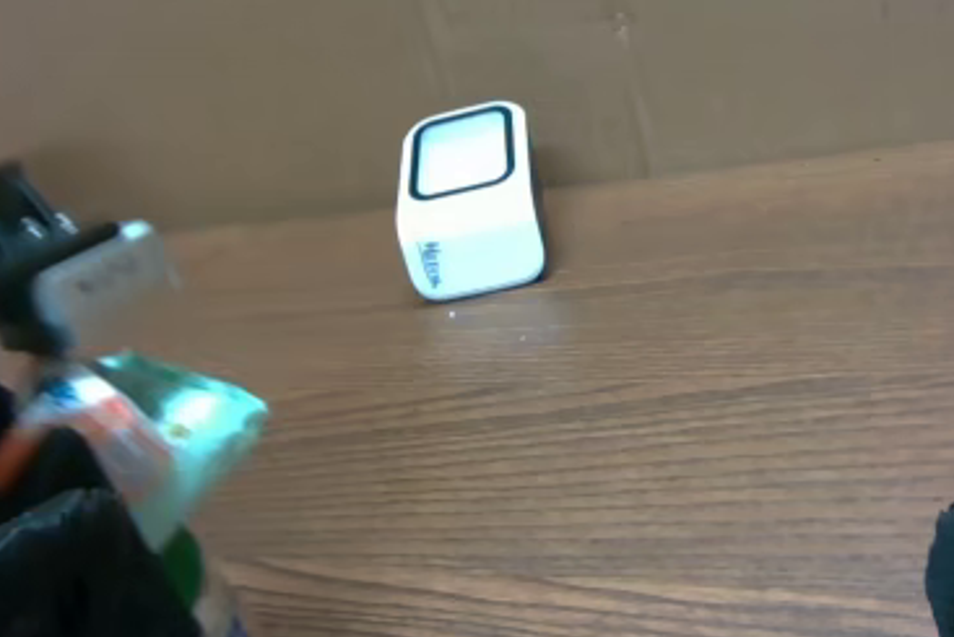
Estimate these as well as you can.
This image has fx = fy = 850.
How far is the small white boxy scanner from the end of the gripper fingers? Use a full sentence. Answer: The Euclidean distance from the gripper fingertips to the small white boxy scanner is 43.8 centimeters.
